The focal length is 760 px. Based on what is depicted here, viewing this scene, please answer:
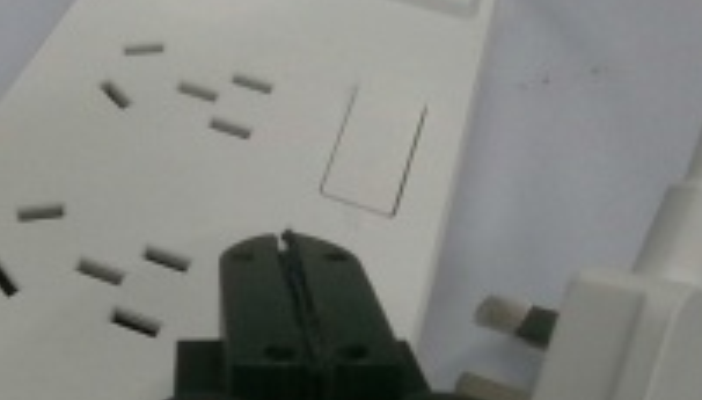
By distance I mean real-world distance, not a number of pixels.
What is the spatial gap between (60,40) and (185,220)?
52 millimetres

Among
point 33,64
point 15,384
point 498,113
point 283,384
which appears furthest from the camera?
point 498,113

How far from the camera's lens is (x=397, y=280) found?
0.128 metres

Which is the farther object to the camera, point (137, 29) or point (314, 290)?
point (137, 29)

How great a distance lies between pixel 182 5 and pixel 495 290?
0.088 meters

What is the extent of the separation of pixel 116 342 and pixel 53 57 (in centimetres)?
6.5

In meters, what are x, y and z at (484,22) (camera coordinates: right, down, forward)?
(0.028, -0.038, 0.175)

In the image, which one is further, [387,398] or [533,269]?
[533,269]

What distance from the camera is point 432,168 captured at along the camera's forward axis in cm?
14.5

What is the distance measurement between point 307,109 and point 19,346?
0.231 ft

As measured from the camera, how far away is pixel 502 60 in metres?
0.206

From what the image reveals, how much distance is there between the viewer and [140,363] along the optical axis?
109mm

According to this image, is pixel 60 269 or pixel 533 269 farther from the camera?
pixel 533 269

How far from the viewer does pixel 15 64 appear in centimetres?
17.5

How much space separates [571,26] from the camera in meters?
0.221

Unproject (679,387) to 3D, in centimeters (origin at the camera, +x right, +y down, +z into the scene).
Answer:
(4.7, 2.8, 11.8)

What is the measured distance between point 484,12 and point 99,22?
0.084m

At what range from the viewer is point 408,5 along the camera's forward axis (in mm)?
173

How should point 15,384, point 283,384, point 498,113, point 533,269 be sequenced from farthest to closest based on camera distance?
point 498,113 > point 533,269 > point 15,384 > point 283,384

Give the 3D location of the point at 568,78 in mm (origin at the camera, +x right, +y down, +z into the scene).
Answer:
(53, -30, 207)

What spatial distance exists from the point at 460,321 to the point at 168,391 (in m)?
0.069

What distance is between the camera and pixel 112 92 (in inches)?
5.63

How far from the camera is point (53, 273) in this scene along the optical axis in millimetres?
115
